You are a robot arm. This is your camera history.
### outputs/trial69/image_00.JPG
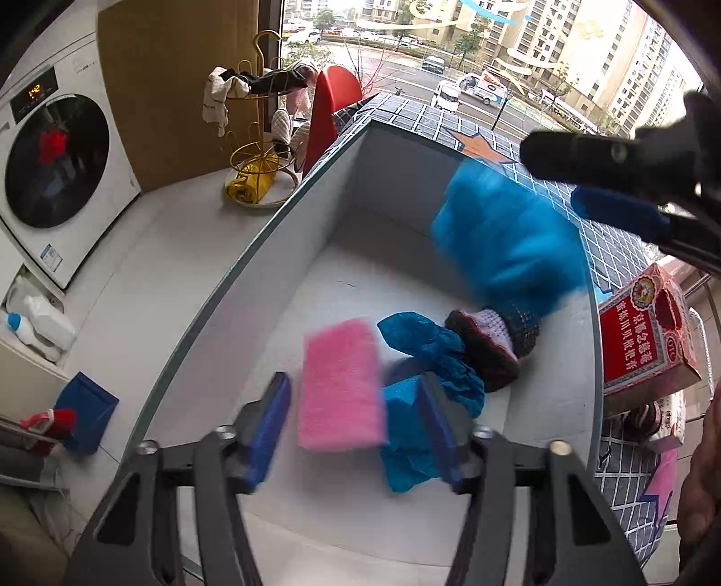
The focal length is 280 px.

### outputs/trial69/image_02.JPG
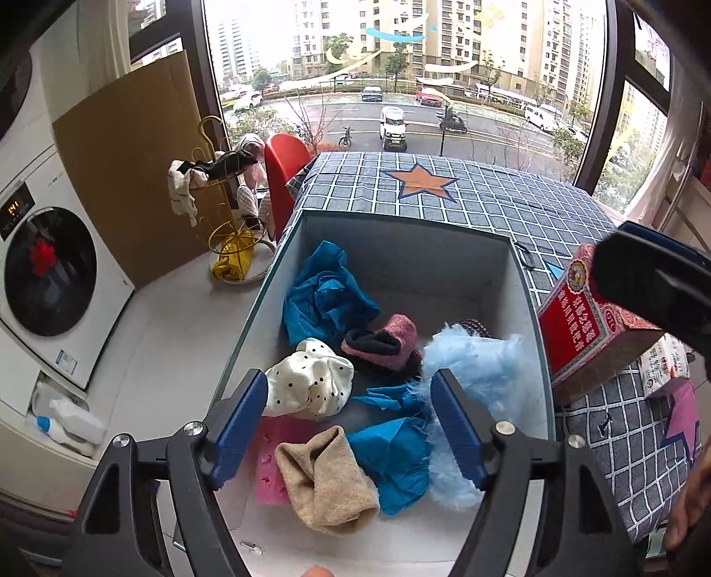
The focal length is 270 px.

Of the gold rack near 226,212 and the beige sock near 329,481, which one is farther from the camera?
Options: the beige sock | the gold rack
the gold rack
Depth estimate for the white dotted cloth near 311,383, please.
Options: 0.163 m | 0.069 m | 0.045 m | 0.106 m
0.163 m
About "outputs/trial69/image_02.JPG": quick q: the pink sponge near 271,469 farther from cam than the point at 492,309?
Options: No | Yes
No
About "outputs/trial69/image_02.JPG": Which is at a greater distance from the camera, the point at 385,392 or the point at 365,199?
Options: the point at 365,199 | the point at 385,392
the point at 365,199
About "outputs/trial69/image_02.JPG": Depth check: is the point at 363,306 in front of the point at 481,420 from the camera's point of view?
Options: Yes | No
No
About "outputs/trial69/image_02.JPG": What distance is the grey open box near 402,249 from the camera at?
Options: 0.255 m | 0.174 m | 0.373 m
0.255 m
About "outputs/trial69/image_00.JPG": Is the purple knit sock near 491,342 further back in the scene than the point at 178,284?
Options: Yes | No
No
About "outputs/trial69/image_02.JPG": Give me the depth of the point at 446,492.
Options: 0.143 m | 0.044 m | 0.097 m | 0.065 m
0.143 m
